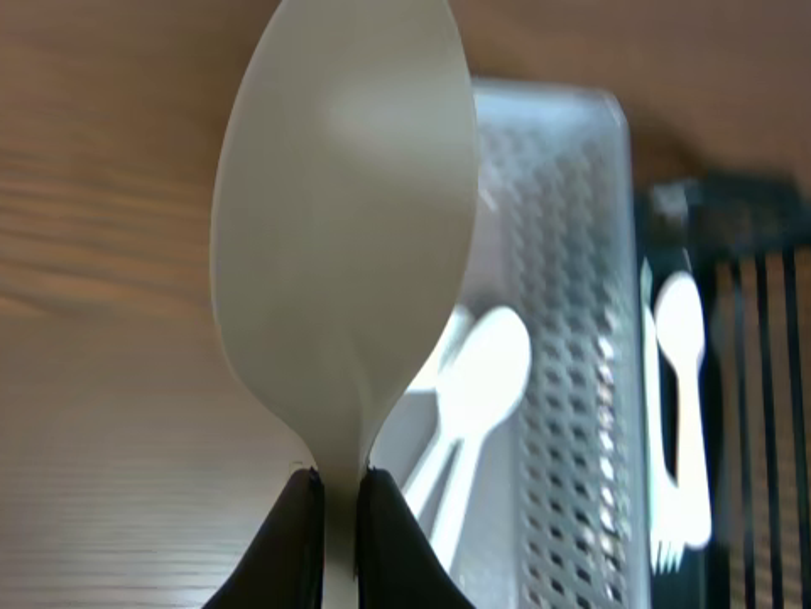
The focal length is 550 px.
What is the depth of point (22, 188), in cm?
28.4
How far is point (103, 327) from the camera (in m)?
0.286
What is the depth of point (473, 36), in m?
0.346
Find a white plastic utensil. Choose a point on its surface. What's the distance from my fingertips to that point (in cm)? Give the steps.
Where the fingertips would meet: at (328, 500), depth ≈ 9.5 cm
White plastic utensil: at (680, 320), depth ≈ 33.5 cm
Ahead = object depth - fingertip depth = 33.5 - 9.5 = 24.0 cm
Right of the fingertips ≈ 21.4 cm
Down from the fingertips ≈ -2.5 cm
Distance = √(ahead² + right² + down²) = √(24.0² + 21.4² + (-2.5)²) = 32.3 cm
